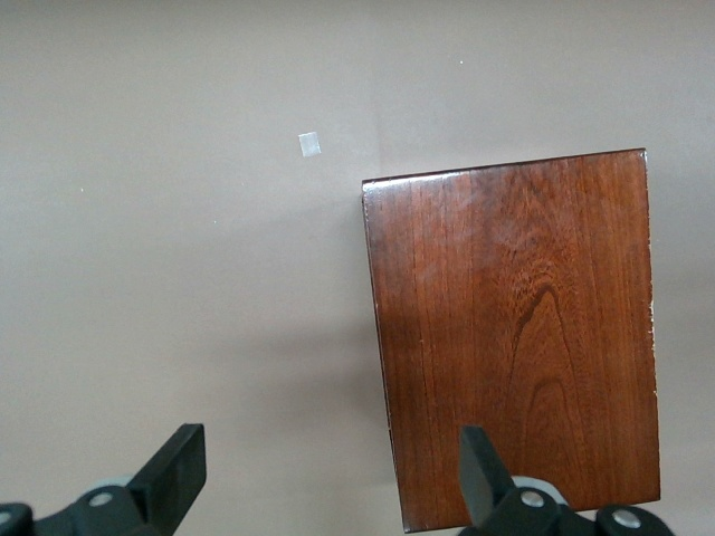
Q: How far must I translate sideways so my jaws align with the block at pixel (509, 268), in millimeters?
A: 145 millimeters right
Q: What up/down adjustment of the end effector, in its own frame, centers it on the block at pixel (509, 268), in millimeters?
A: 46 millimeters up
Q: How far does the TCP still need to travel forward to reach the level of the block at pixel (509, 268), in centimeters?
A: 23.3 centimeters
